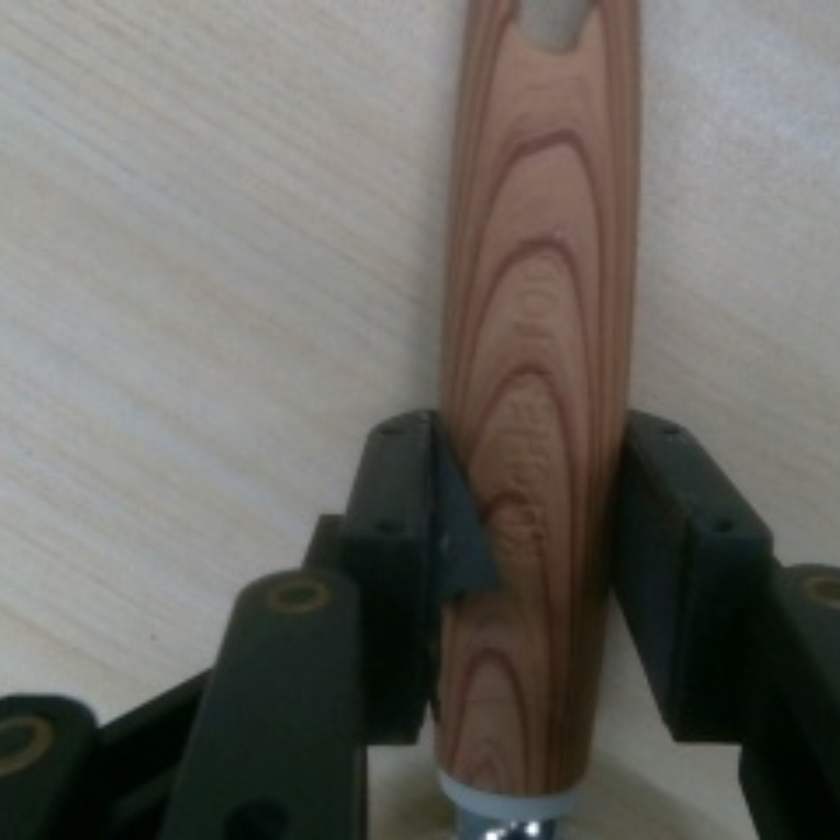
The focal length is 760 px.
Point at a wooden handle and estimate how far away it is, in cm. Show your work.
Location: (540, 285)
Endpoints: (511, 792), (552, 55)
Size in the image = √((552 - 511)² + (792 - 55)²) = 738 px
True size ≈ 8.3 cm
Depth = focal length × true size / size in the image = 760 × 8.3 / 738 = 8.5 cm
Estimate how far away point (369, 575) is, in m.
0.072
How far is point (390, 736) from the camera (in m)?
0.077
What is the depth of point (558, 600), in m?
0.087
